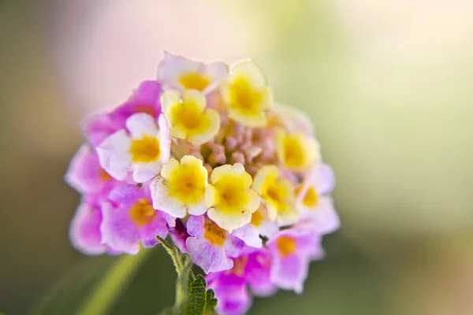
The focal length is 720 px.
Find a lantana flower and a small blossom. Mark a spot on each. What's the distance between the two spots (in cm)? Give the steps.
Lantana flower: pixel (206, 180), depth ≈ 7.3 cm
Small blossom: pixel (124, 112), depth ≈ 8.1 cm
Offset in the image plane ≈ 1.2 cm
Depth offset = 8.1 - 7.3 = 0.8 cm
Straight-line distance = sqrt(offset in the image plane^2 + depth offset^2) = sqrt(1.2^2 + 0.8^2) = 1.4 cm
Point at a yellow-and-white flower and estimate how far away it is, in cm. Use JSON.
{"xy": [190, 73], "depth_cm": 8.4}
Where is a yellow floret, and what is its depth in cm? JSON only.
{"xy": [231, 197], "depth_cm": 7.4}
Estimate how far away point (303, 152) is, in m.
0.085
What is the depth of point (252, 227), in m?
0.075
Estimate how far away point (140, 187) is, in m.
0.077
